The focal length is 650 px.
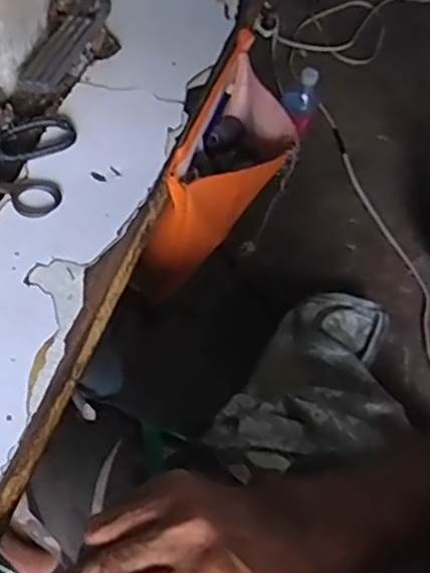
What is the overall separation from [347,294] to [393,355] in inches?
5.73

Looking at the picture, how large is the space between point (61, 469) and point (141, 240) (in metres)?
0.207

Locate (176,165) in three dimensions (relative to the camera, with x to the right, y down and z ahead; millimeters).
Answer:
(-32, -98, 515)

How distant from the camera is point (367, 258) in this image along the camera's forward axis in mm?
1483

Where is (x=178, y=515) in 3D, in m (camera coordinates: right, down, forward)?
(-0.020, 0.115, 0.333)

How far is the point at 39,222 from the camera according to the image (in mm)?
451

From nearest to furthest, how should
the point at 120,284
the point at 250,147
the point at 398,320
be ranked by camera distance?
the point at 120,284
the point at 250,147
the point at 398,320

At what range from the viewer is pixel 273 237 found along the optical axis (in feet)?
4.744

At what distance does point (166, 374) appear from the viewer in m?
1.240

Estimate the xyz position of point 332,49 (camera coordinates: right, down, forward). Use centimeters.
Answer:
(30.8, -64.2, 178.1)

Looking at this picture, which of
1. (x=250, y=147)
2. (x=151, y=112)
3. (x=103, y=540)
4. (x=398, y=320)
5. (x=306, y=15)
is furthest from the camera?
(x=306, y=15)

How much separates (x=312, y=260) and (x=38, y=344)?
43.50 inches

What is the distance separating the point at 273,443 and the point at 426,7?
1.431m

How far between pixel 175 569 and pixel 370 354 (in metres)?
1.027

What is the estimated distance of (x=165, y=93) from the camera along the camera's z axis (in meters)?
0.532

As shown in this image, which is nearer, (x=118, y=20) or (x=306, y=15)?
(x=118, y=20)

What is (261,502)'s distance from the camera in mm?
376

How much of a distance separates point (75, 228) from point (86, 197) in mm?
29

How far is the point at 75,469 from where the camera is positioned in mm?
537

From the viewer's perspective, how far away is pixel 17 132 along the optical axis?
0.488 meters

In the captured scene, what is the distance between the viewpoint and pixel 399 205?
4.916 ft

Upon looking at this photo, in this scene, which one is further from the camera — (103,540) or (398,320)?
(398,320)

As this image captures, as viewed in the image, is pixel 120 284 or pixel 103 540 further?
pixel 120 284
